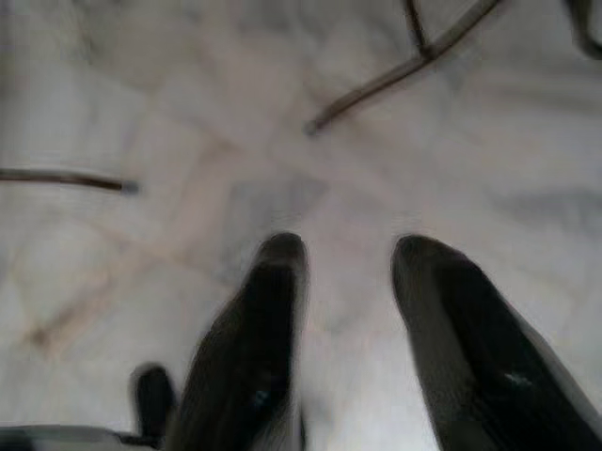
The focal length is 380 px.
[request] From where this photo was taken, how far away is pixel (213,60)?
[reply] Roughly 0.826 metres
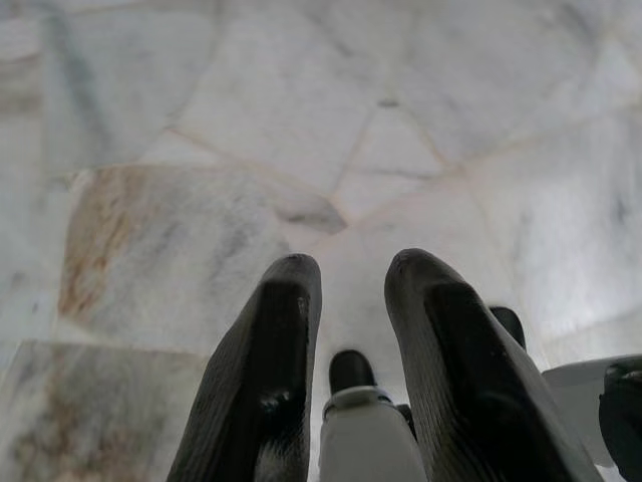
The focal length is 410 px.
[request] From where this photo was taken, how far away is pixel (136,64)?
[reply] Roughly 0.833 metres
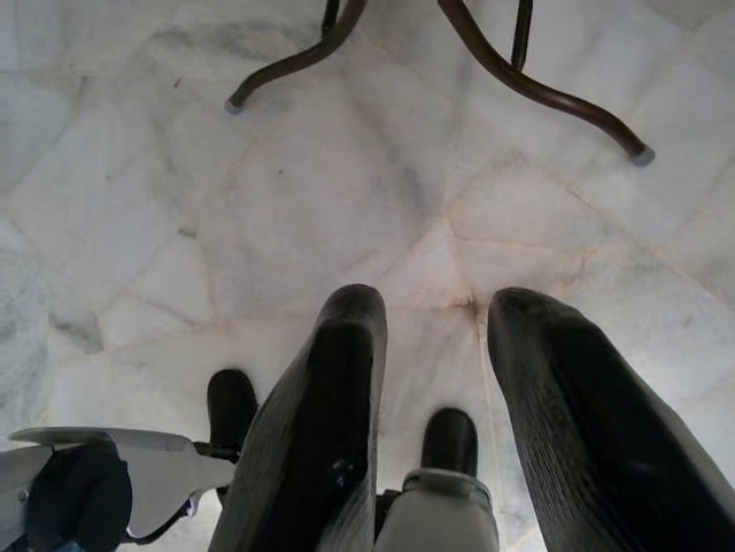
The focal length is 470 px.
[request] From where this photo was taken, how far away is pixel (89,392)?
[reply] Roughly 0.739 metres
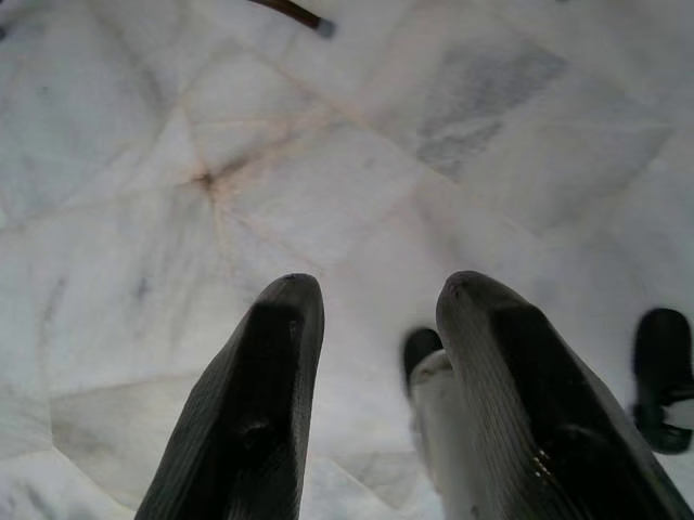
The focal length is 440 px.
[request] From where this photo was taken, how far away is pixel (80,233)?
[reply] Roughly 0.812 metres
